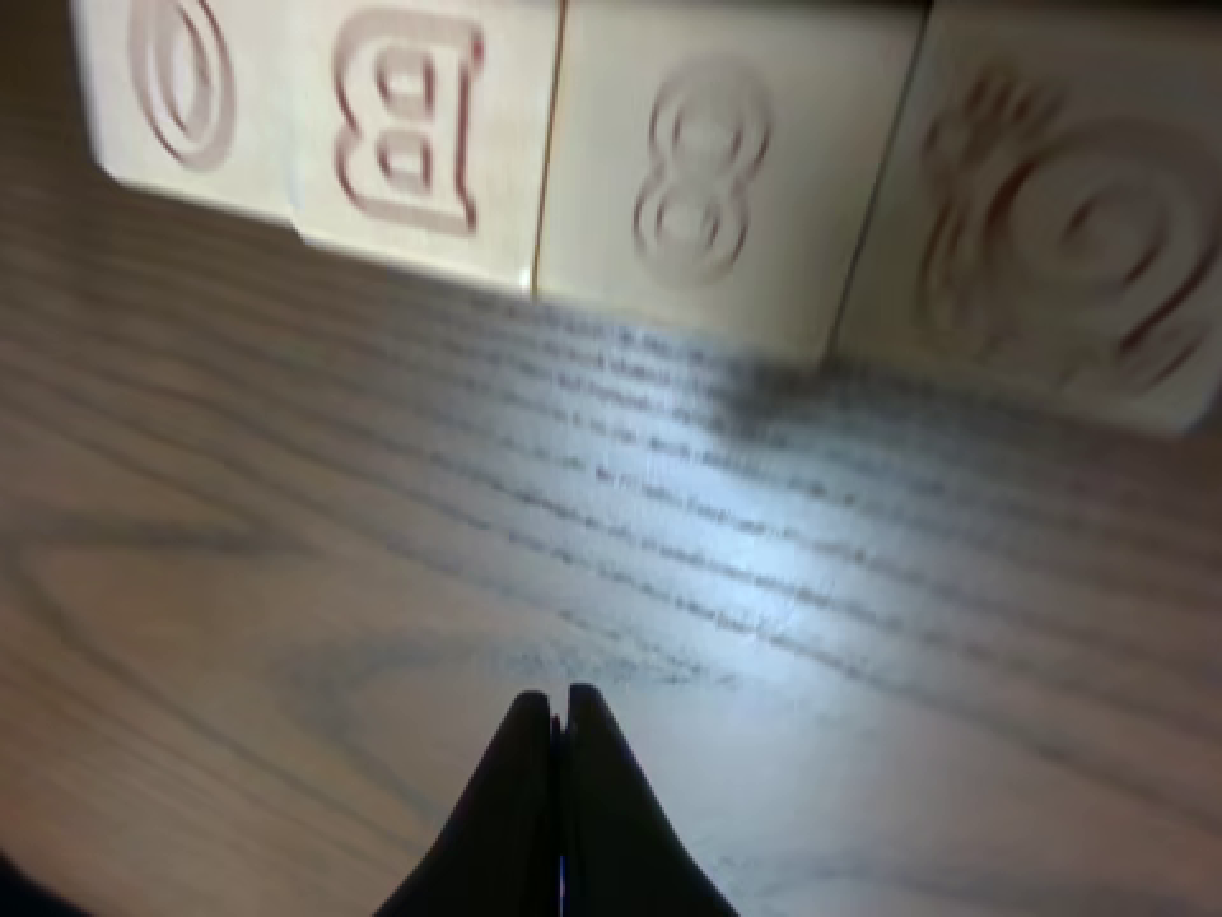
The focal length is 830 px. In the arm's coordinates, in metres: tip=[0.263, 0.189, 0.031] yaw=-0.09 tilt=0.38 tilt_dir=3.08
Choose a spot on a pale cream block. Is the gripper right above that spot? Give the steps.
Pale cream block: pixel (179, 54)
Spot straight below the gripper: (646, 563)
Offset right in the picture: about -0.049 m
Offset up in the picture: about 0.073 m
Picture right, in the arm's axes = (cos(yaw), sin(yaw)) = (cos(-0.09), sin(-0.09)) = (0.996, -0.090)
Picture up, in the arm's axes = (-sin(yaw), cos(yaw)) = (0.090, 0.996)
Move = offset right * picture right + offset up * picture up = -0.049 * (0.996, -0.090) + 0.073 * (0.090, 0.996) = (-0.042, 0.077) m
Target = tip + move = (0.263, 0.189) + (-0.042, 0.077) = (0.221, 0.266) m
Length of the move = sqrt((-0.042)^2 + 0.077^2) = 0.088 m
Lined up (within 0.02 m)? 0.088 >= 0.02, so no
